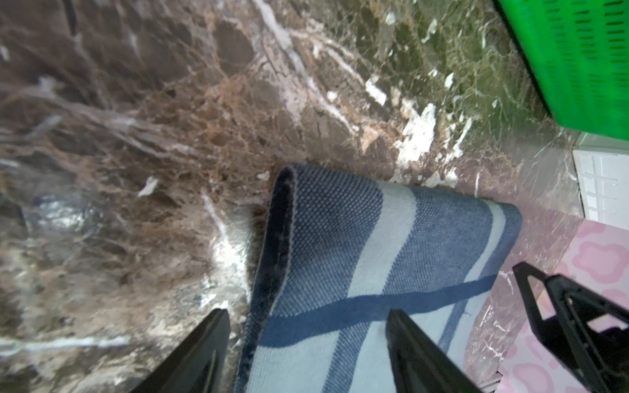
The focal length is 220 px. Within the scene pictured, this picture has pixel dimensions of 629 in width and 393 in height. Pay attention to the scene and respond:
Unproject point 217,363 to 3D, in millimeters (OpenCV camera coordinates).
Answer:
(-34, 60, 83)

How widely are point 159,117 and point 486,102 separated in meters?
0.245

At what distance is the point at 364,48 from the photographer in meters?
0.121

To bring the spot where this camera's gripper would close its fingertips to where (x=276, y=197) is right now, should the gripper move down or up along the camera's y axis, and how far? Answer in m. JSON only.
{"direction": "up", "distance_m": 0.049}

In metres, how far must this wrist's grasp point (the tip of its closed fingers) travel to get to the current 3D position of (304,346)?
0.052

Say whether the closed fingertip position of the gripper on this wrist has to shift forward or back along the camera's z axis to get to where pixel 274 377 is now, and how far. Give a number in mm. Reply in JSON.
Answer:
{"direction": "forward", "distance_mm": 34}

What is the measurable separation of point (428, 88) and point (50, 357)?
0.241 m

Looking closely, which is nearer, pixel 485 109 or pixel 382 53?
pixel 382 53

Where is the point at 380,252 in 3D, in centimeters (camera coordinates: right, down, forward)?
(4.6, 3.4, 14.1)

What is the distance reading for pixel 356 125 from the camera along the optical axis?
13.3cm

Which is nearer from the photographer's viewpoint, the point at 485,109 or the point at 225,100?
the point at 225,100

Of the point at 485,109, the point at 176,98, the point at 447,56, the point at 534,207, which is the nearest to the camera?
the point at 176,98

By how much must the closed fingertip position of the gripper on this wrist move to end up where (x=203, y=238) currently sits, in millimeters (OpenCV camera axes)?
(-51, -31, 12)

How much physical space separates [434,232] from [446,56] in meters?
0.118

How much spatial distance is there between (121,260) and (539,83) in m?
0.344

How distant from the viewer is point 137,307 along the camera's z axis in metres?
0.101

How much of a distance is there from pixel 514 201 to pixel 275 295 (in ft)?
1.092

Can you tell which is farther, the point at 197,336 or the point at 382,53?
the point at 382,53

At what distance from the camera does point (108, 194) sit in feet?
0.279

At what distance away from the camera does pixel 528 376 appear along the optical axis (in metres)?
0.554

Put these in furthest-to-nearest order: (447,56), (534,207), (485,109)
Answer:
(534,207) > (485,109) > (447,56)

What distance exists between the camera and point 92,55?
0.241 ft

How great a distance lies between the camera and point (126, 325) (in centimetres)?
10.0

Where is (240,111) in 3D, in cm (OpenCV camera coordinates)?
(-3.1, -3.6, 10.0)

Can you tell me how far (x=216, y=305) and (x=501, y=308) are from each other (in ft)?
1.626

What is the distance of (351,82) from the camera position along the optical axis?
12.3 cm

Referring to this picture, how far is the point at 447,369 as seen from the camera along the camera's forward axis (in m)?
0.064
